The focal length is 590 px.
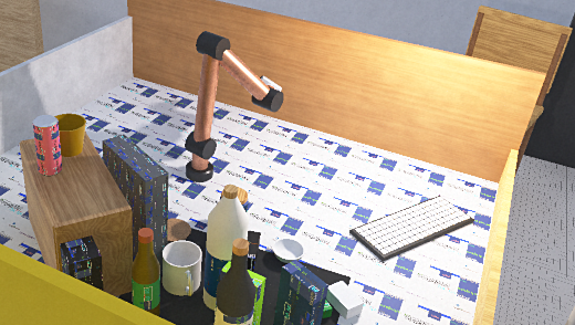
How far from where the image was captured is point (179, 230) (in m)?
1.547

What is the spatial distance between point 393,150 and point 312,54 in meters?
0.426

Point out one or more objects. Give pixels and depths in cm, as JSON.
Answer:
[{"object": "mug", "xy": [181, 275], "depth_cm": 132.8}, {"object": "cup", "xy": [71, 138], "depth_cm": 132.7}, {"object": "bowl", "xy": [288, 250], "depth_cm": 153.7}, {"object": "keyboard", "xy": [410, 227], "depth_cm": 166.9}]

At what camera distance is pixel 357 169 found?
192.1 cm

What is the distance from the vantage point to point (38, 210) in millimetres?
1307

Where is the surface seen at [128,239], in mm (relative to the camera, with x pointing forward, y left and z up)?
(1265, 346, -169)

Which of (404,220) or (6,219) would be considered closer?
(6,219)

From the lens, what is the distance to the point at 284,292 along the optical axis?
124.6 centimetres

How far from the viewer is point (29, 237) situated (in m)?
1.457

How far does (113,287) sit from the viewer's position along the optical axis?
51.72 inches

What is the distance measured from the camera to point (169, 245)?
1374mm

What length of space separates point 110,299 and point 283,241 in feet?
3.037

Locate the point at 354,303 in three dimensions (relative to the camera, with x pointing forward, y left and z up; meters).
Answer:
(1.371, -0.150, -0.319)

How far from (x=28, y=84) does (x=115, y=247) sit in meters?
0.795

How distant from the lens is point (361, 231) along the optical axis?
1.625m

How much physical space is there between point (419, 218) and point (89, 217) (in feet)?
3.084

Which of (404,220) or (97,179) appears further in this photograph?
(404,220)
